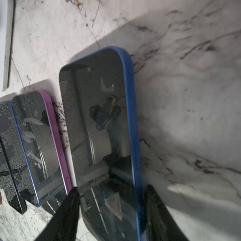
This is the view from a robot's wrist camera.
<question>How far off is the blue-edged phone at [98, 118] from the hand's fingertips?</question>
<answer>50 mm</answer>
